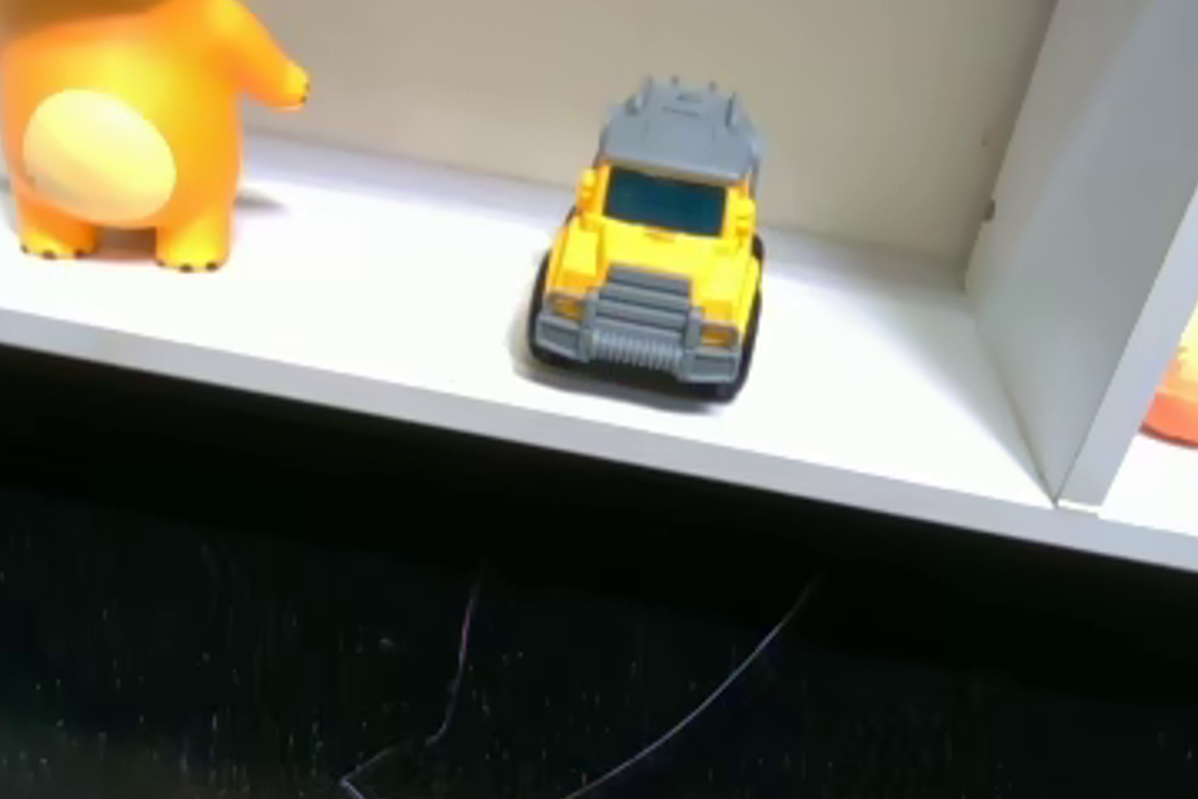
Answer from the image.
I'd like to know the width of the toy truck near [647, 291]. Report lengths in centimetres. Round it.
5 cm
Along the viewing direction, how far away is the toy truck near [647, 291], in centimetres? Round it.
28 cm
